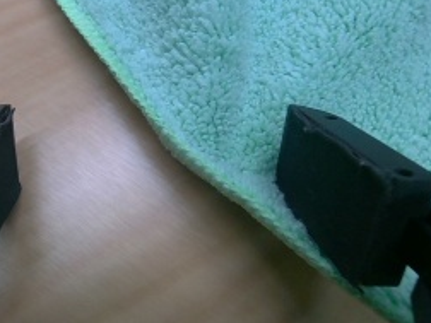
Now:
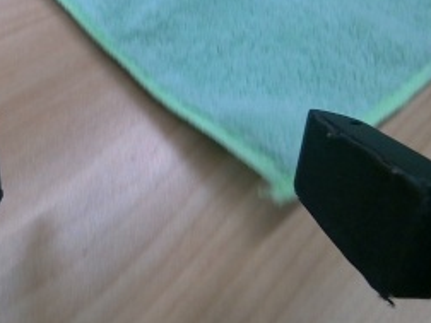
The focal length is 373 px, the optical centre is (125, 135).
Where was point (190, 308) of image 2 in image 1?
out of view
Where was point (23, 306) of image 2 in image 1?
out of view
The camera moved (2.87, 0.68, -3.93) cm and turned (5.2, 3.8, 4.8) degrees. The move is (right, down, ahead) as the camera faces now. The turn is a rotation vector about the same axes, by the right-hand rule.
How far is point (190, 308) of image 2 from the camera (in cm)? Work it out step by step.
Match in image 1: out of view, so can't triangulate
Depth by eye: about 12.4 cm
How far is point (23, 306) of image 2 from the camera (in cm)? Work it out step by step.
Match in image 1: out of view, so can't triangulate
Depth by eye: about 12.2 cm
